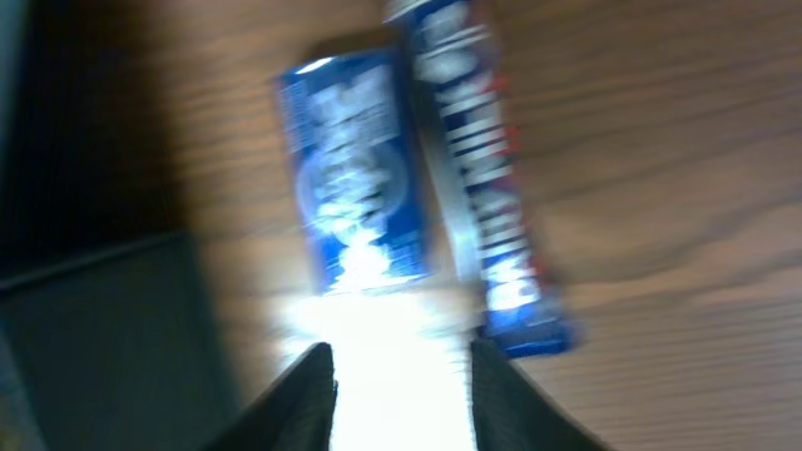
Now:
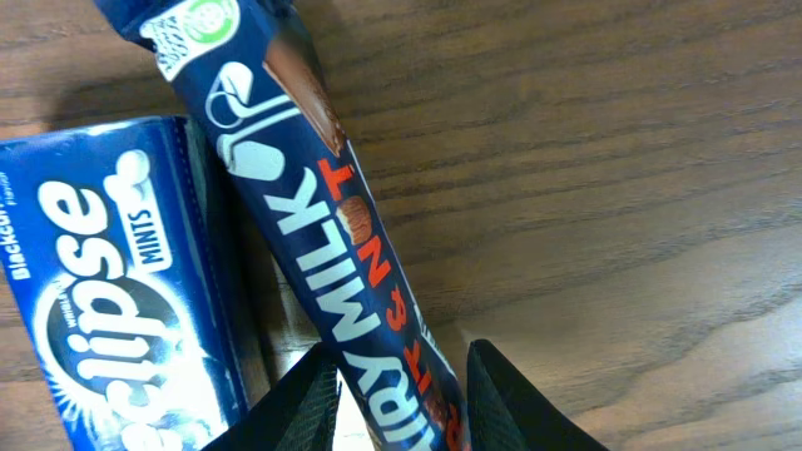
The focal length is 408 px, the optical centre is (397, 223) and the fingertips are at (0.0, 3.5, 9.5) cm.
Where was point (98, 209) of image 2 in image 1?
[355, 103]
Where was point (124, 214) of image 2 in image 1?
[369, 106]
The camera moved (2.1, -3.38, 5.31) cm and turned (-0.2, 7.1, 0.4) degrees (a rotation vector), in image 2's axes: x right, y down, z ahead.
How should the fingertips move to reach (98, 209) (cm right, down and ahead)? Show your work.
Match in image 1: (355, 103)
Lens distortion: small
With the camera's turn undone = (355, 103) rotated by (0.2, -7.1, -0.4) degrees = (302, 99)
Disparity in x = 302 − 98 = 204 px
Pixels from centre = 302 − 397 = -95 px
Depth = (focal length × move right − pixels from centre × move ahead) / disparity = (408 × 2.1 − (-95) × 5.31) / 204 = (856.8 − (-504.45)) / 204 = 1361.25 / 204 = 6.7 cm
Right of the camera = (x − centre x) × depth / focal length = (98 − 397) × 6.7 / 408 = -4.9 cm
Down from the camera = (y − centre y) × depth / focal length = (209 − 223) × 6.7 / 408 = -0.2 cm
From the fingertips = (right, down, depth) − fingertips = (-4.9, -0.2, 6.7) − (0.0, 3.5, 9.5) = (-4.9, -3.7, -2.8) cm
Between the fingers? no
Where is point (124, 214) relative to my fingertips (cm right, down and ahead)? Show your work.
Match in image 1: (369, 106)
Lens distortion: small
With the camera's turn undone = (369, 106) rotated by (0.2, -7.1, -0.4) degrees = (317, 103)
Disparity in x = 317 − 124 = 193 px
Pixels from centre = 317 − 397 = -80 px
Depth = (focal length × move right − pixels from centre × move ahead) / disparity = (408 × 2.1 − (-80) × 5.31) / 193 = (856.8 − (-424.8)) / 193 = 1281.6 / 193 = 6.6 cm
Right of the camera = (x − centre x) × depth / focal length = (124 − 397) × 6.6 / 408 = -4.4 cm
Down from the camera = (y − centre y) × depth / focal length = (214 − 223) × 6.6 / 408 = -0.1 cm
From the fingertips = (right, down, depth) − fingertips = (-4.4, -0.1, 6.6) − (0.0, 3.5, 9.5) = (-4.4, -3.6, -2.9) cm
Between the fingers? no
